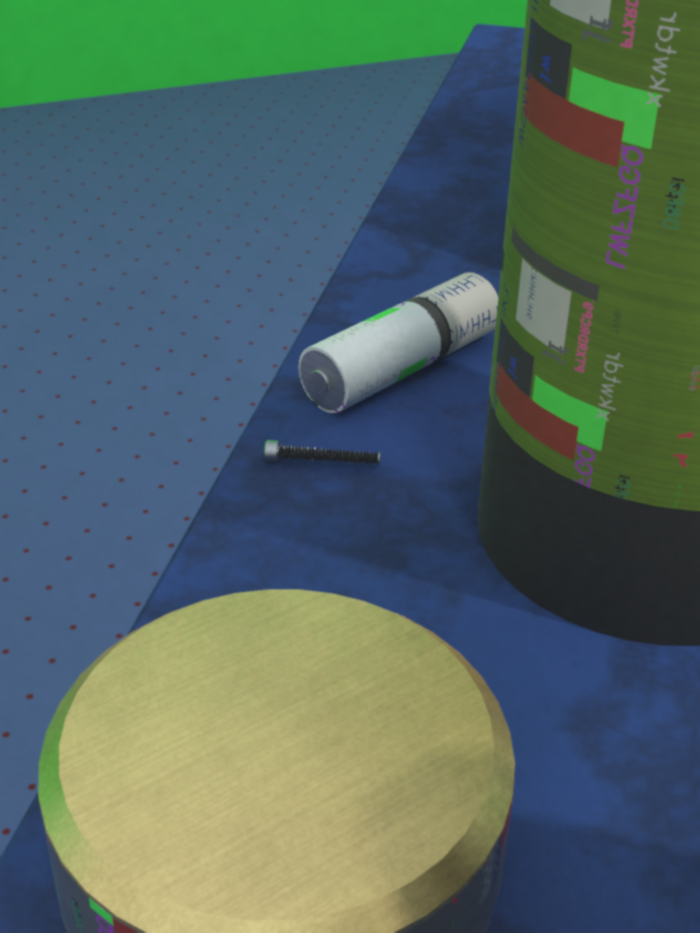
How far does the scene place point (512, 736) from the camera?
0.886ft

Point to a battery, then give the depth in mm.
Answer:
(397, 342), 372 mm

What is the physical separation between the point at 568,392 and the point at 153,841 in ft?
0.42

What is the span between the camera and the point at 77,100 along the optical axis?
2.76m

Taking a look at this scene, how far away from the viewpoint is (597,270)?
0.25m

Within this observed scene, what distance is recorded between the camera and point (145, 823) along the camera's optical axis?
0.678 feet

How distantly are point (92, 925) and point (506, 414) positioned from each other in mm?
146

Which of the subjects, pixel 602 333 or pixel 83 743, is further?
pixel 602 333

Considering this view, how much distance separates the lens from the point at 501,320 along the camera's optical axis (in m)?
0.29

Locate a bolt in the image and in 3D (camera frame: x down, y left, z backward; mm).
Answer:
(314, 455), at (-3, 10, -348)

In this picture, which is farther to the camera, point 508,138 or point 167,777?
point 508,138

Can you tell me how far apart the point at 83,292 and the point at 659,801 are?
1875 mm

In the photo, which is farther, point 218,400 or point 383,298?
point 218,400

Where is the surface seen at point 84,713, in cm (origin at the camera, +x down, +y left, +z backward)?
(4.5, 4.8, -22.6)

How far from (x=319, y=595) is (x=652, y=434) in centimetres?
7.7

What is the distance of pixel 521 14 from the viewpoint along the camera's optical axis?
309.6cm

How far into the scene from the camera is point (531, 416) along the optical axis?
281 mm

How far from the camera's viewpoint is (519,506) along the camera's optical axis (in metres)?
0.30

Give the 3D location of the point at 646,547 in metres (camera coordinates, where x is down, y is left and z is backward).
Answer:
(0.018, -0.066, -0.278)
